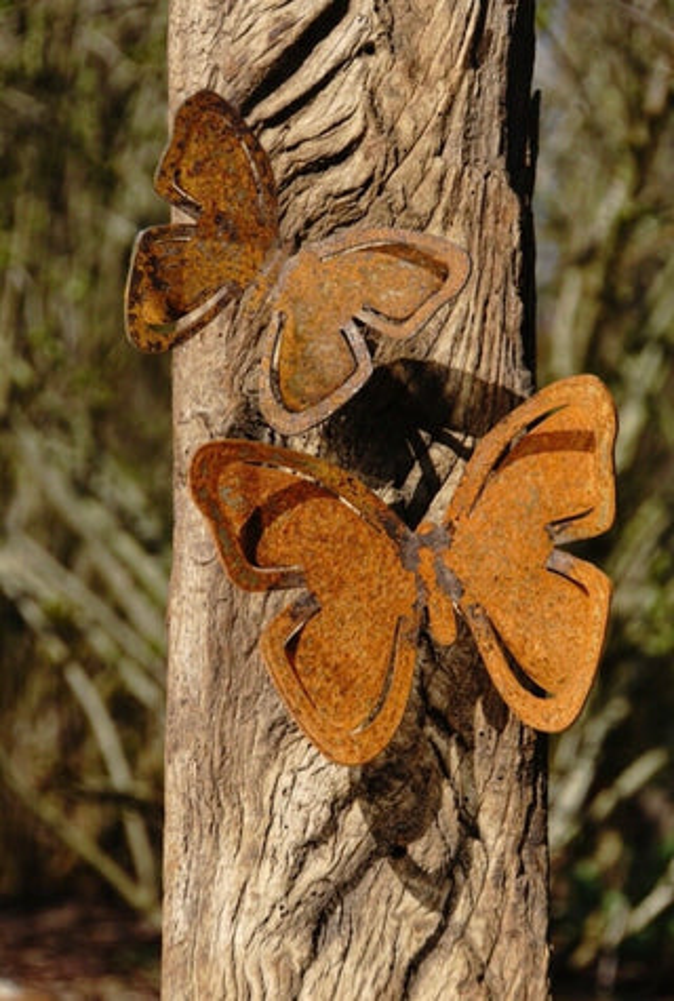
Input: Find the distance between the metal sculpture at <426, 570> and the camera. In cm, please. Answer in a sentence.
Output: Relative to the camera, the metal sculpture at <426, 570> sits at a depth of 66.2 cm.
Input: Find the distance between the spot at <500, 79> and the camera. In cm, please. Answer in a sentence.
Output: Relative to the camera, the spot at <500, 79> sits at a depth of 71.1 cm.
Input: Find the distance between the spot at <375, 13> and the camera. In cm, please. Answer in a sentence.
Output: Relative to the camera, the spot at <375, 13> sits at a depth of 70.2 cm.
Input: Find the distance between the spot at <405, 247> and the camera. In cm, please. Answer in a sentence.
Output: Relative to the camera, the spot at <405, 247> sits at a depth of 66.5 cm.
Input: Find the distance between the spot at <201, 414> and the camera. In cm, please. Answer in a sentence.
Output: Relative to the camera, the spot at <201, 414> sits at a depth of 72.2 cm.
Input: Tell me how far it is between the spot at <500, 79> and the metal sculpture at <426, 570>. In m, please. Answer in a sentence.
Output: distance from the spot at <500, 79> to the metal sculpture at <426, 570> is roughly 0.187 m
